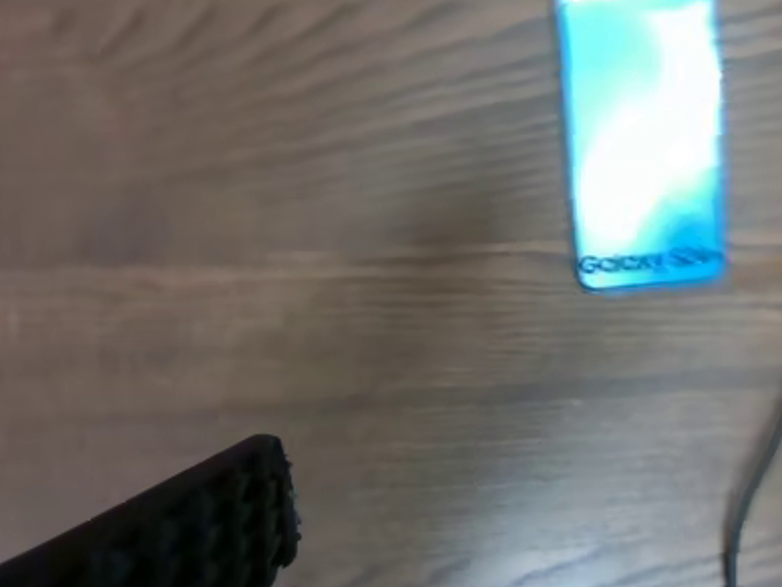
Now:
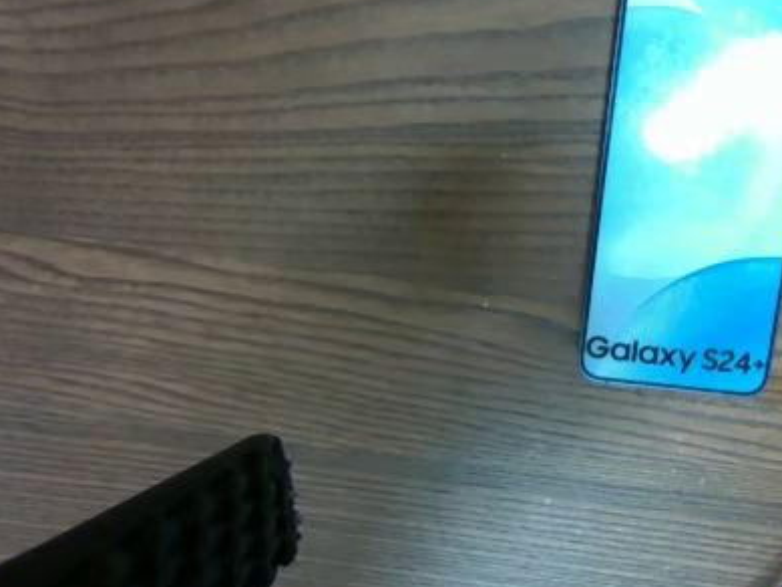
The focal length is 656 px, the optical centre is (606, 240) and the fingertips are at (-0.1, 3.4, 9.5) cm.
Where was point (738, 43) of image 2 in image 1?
[650, 15]
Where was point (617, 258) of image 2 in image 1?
[590, 193]
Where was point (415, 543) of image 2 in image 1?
[475, 460]
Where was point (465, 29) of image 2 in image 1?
[447, 43]
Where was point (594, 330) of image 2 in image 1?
[583, 251]
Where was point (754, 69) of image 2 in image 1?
[666, 31]
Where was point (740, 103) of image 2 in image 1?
[661, 58]
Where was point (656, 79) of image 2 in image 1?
[594, 53]
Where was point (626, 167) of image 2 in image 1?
[584, 124]
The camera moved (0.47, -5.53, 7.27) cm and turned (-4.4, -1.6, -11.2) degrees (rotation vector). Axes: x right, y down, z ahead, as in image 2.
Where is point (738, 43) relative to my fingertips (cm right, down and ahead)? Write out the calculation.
Same point in image 1: (650, 15)
Lens distortion: small
Corrected for the turn = (650, 15) rotated by (4.4, 1.6, 11.2) degrees = (719, -28)
Shift in y = -28 − 43 = -71 px
Pixels from centre = -28 − 240 = -268 px
Depth = (focal length × move down − pixels from centre × move ahead) / shift = (656 × (-5.53) − (-268) × 7.27) / (-71) = (-3627.68 − (-1948.36)) / (-71) = -1679.32 / (-71) = 23.7 cm
Right of the camera = (x − centre x) × depth / focal length = (738 − 606) × 23.7 / 656 = 4.8 cm
Down from the camera = (y − centre y) × depth / focal length = (43 − 240) × 23.7 / 656 = -7.1 cm
From the fingertips = (right, down, depth) − fingertips = (4.8, -7.1, 23.7) − (-0.1, 3.4, 9.5) = (4.9, -10.5, 14.2) cm
Between the fingers? no
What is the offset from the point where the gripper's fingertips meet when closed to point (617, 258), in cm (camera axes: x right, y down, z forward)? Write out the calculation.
Same point in image 1: (590, 193)
Lens distortion: small
Corrected for the turn = (590, 193) rotated by (4.4, 1.6, 11.2) degrees = (623, 142)
Shift in y = 142 − 258 = -116 px
Pixels from centre = 142 − 240 = -98 px
Depth = (focal length × move down − pixels from centre × move ahead) / shift = (656 × (-5.53) − (-98) × 7.27) / (-116) = (-3627.68 − (-712.46)) / (-116) = -2915.22 / (-116) = 25.1 cm
Right of the camera = (x − centre x) × depth / focal length = (617 − 606) × 25.1 / 656 = 0.4 cm
Down from the camera = (y − centre y) × depth / focal length = (258 − 240) × 25.1 / 656 = 0.7 cm
From the fingertips = (right, down, depth) − fingertips = (0.4, 0.7, 25.1) − (-0.1, 3.4, 9.5) = (0.5, -2.7, 15.6) cm
Between the fingers? no
